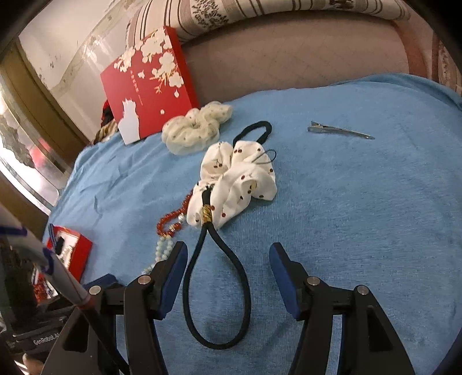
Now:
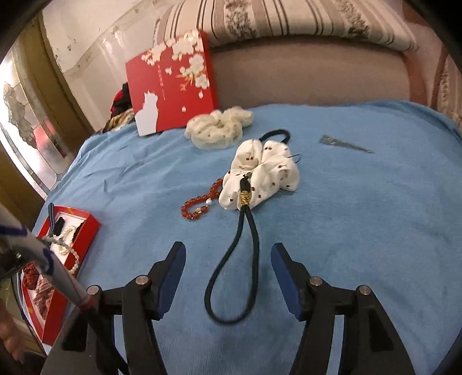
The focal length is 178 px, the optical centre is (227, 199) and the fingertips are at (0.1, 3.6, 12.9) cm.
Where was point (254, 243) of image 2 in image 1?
[233, 261]
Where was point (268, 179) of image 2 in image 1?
[234, 193]
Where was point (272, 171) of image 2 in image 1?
[236, 183]
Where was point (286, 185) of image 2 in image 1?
[258, 195]
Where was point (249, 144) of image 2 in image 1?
[215, 149]
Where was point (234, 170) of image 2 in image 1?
[203, 181]
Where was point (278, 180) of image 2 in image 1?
[245, 192]
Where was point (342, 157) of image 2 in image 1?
[334, 148]
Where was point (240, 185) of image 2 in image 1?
[202, 202]
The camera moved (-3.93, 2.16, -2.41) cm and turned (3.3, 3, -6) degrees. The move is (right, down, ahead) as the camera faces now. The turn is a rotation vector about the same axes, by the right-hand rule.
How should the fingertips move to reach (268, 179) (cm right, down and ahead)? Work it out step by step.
Same point in image 1: (234, 193)
Lens distortion: small
Corrected for the turn = (234, 193) rotated by (-3.3, -3, 6) degrees = (225, 204)
Parallax in x = 225 - 268 = -43 px
Pixels from centre = 225 - 227 = -2 px
Depth = (focal length * move right - pixels from centre * move ahead) / parallax = (178 * (-3.93) - (-2) * (-2.41)) / (-43) = (-699.54 - 4.82) / (-43) = -704.36 / (-43) = 16.4 cm
Right of the camera = (x - centre x) * depth / focal length = (268 - 227) * 16.4 / 178 = 3.8 cm
Down from the camera = (y - centre y) * depth / focal length = (179 - 199) * 16.4 / 178 = -1.8 cm
Offset = (right, down, depth) - fingertips = (3.8, -1.8, 16.4) - (0.1, 3.6, 12.9) = (3.7, -5.4, 3.5) cm
Is that point where the fingertips would close? no
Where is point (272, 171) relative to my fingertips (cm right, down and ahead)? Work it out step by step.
Same point in image 1: (236, 183)
Lens distortion: small
Corrected for the turn = (236, 183) rotated by (-3.3, -3, 6) degrees = (228, 194)
Parallax in x = 228 - 272 = -44 px
Pixels from centre = 228 - 227 = 1 px
Depth = (focal length * move right - pixels from centre * move ahead) / parallax = (178 * (-3.93) - 1 * (-2.41)) / (-44) = (-699.54 - (-2.41)) / (-44) = -697.13 / (-44) = 15.8 cm
Right of the camera = (x - centre x) * depth / focal length = (272 - 227) * 15.8 / 178 = 4.0 cm
Down from the camera = (y - centre y) * depth / focal length = (171 - 199) * 15.8 / 178 = -2.5 cm
Offset = (right, down, depth) - fingertips = (4.0, -2.5, 15.8) - (0.1, 3.6, 12.9) = (3.9, -6.1, 2.9) cm
Is that point where the fingertips would close? no
